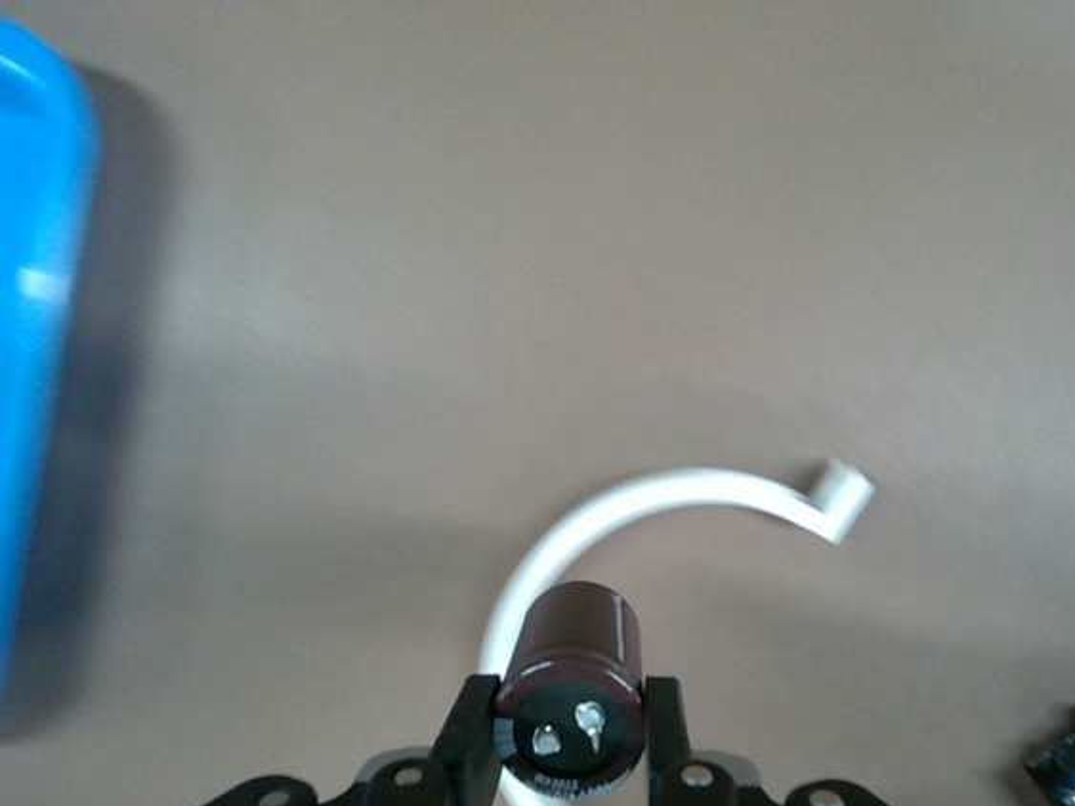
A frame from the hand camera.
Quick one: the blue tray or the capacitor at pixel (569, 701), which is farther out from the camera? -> The blue tray
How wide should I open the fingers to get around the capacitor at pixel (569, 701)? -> 27 millimeters
